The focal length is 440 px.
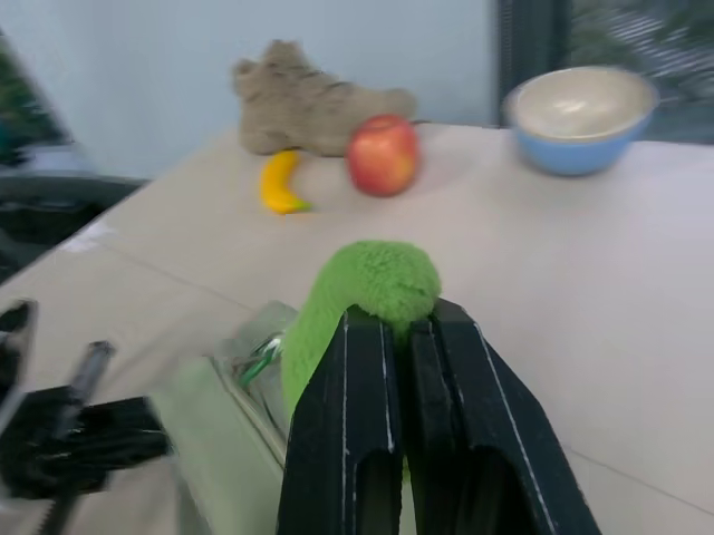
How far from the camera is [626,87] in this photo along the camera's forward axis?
1.476 feet

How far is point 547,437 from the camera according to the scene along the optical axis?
6.0 cm

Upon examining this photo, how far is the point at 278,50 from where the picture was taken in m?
0.553

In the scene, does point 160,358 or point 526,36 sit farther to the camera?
point 526,36

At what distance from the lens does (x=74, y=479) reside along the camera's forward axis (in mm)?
224

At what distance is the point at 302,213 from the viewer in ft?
1.686

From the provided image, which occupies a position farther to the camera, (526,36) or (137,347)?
(526,36)

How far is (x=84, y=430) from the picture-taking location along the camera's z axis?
0.233m

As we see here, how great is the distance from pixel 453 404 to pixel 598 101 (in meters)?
0.511

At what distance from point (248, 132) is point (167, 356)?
0.342 meters

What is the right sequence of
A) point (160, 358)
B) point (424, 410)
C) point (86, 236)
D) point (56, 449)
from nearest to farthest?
1. point (424, 410)
2. point (56, 449)
3. point (160, 358)
4. point (86, 236)

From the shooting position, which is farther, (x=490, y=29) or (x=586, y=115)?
(x=490, y=29)

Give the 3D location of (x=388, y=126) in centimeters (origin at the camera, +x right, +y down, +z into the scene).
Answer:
(3.6, -15.1, 47.1)

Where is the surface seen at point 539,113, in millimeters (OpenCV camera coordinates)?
(203, -169, 480)

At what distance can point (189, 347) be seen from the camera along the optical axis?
404 millimetres

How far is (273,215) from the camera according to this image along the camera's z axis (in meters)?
0.525

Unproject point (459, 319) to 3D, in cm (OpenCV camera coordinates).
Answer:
(1.8, 0.9, 7.8)

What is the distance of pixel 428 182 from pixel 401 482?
468 millimetres

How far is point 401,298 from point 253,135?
57.5 cm

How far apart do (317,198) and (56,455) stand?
1.218 feet

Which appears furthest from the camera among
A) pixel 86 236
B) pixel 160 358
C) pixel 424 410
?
pixel 86 236

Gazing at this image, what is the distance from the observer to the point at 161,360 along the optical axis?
39.7 cm

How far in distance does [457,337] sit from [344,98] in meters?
0.538
